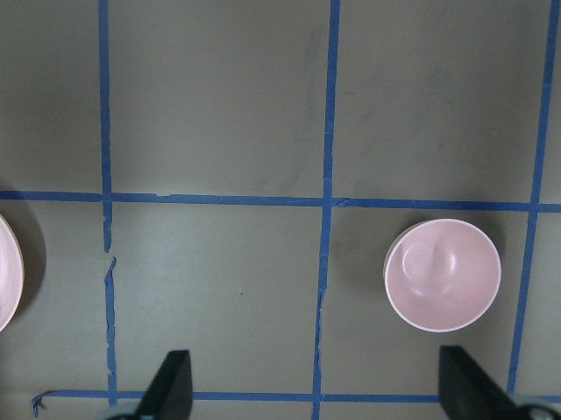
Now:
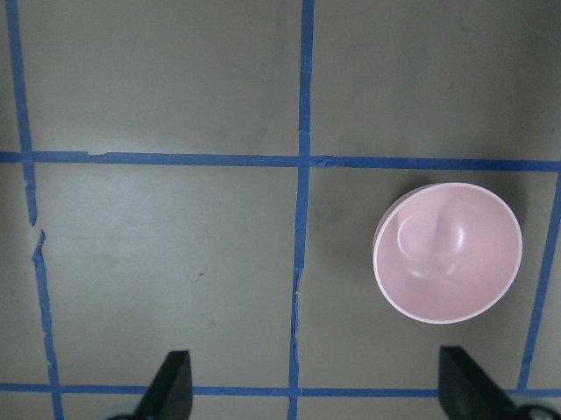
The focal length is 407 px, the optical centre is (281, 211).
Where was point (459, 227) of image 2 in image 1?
[452, 255]
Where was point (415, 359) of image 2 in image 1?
[419, 367]
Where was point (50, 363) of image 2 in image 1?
[110, 371]
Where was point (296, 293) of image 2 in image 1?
[320, 310]
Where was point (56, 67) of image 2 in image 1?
[136, 129]
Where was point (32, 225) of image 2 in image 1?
[107, 252]
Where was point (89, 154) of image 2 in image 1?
[157, 195]
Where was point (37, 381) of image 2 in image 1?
[98, 388]
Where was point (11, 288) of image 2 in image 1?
[84, 305]
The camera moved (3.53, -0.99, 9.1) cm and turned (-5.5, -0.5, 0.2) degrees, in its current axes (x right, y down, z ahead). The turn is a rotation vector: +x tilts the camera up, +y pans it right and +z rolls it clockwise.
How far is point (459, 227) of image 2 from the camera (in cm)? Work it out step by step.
Match in image 1: (452, 255)
Lens distortion: small
With the camera's turn undone = (452, 255) rotated by (5.5, 0.5, -0.2) degrees = (455, 215)
Parallax in y = 215 − 227 = -12 px
Pixels from centre = 215 − 211 = 4 px
Depth = (focal length × move down − pixels from centre × move ahead) ÷ parallax = (407 × (-0.99) − 4 × 9.1) ÷ (-12) = (-402.93 − 36.4) ÷ (-12) = -439.33 ÷ (-12) = 36.6 cm
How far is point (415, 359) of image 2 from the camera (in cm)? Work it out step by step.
Match in image 1: (419, 367)
Lens distortion: small
With the camera's turn undone = (419, 367) rotated by (5.5, 0.5, -0.2) degrees = (419, 324)
Parallax in y = 324 − 359 = -35 px
Pixels from centre = 324 − 211 = 113 px
Depth = (focal length × move down − pixels from centre × move ahead) ÷ parallax = (407 × (-0.99) − 113 × 9.1) ÷ (-35) = (-402.93 − 1028.3) ÷ (-35) = -1431.23 ÷ (-35) = 40.9 cm
